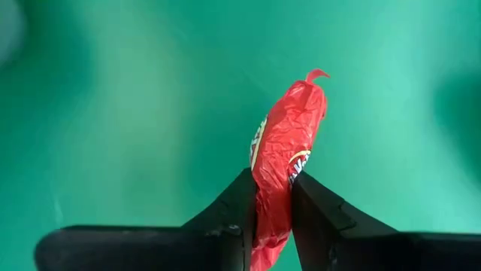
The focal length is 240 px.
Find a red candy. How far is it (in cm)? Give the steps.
Location: (279, 157)
Endpoints: (250, 159), (298, 173)
Size in the image = √((298 − 250)² + (173 − 159)²) = 50 px
Actual size ≈ 1.9 cm
Distance from the camera = focal length × actual size / size in the image = 240 × 1.9 / 50 = 9.1 cm
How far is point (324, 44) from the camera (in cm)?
15.9
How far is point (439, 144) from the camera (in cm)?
17.5
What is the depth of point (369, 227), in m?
0.058
